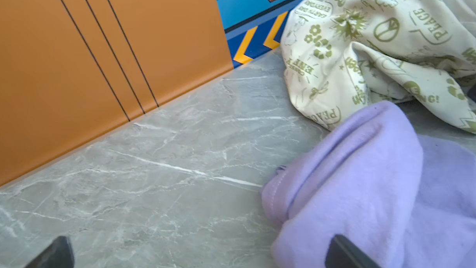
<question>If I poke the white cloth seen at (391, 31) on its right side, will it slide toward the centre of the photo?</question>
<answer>Yes</answer>
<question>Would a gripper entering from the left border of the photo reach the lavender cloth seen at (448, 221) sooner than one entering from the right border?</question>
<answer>No</answer>
